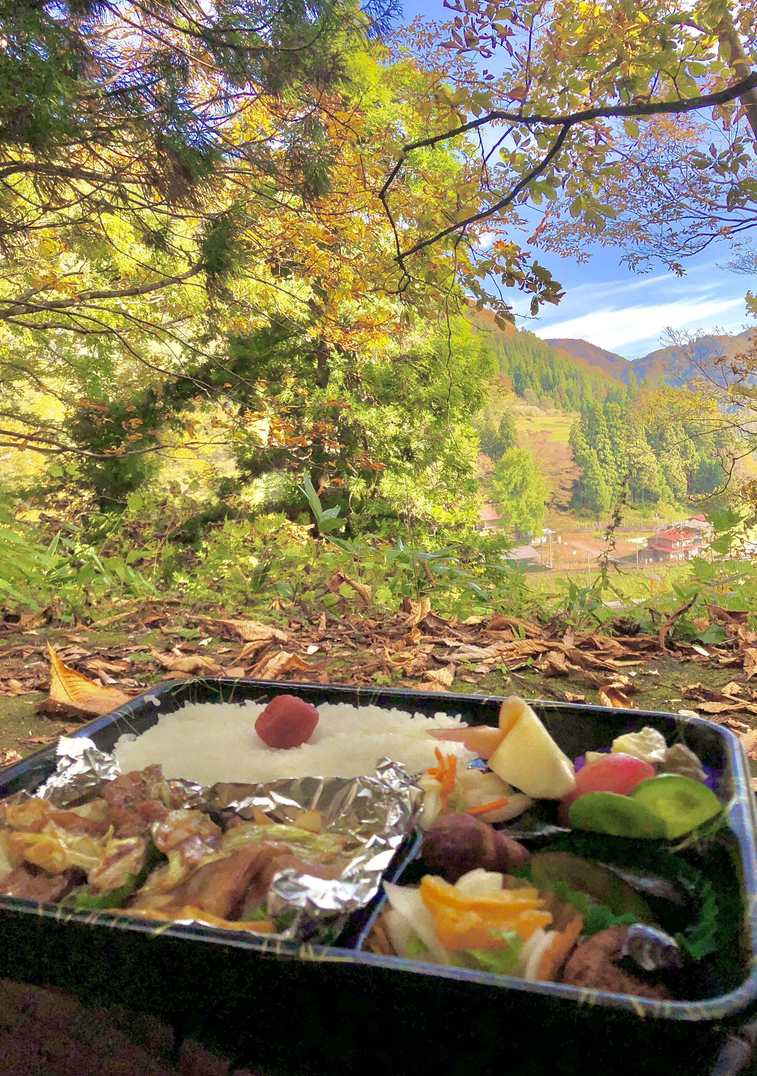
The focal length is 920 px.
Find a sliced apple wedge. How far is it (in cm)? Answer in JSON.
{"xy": [530, 754], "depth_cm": 32.5}
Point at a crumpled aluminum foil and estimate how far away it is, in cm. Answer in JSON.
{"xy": [283, 801], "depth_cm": 31.6}
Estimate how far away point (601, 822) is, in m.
0.297
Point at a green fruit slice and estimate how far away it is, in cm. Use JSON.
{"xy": [615, 816], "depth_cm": 29.4}
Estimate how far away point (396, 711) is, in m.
0.385
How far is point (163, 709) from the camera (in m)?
0.419
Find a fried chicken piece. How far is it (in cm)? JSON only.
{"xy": [605, 968], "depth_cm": 22.9}
